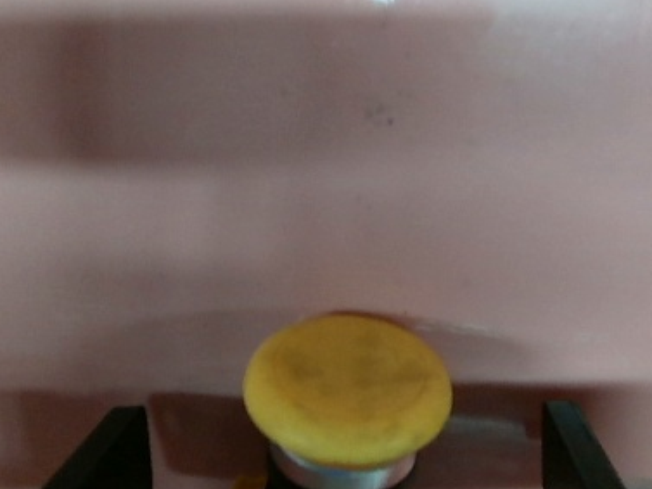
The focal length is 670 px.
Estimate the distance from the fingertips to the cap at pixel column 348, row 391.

roughly 49 mm

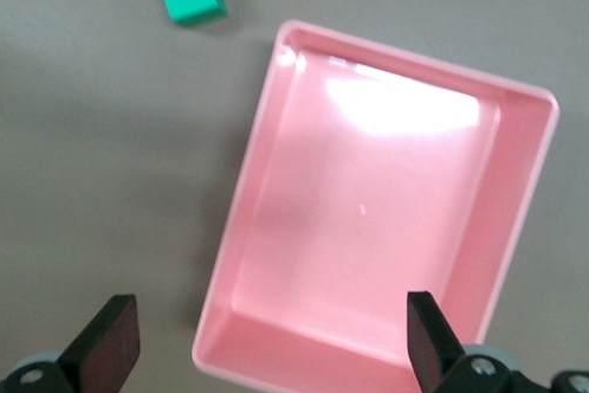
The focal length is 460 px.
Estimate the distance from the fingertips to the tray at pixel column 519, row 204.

roughly 298 mm

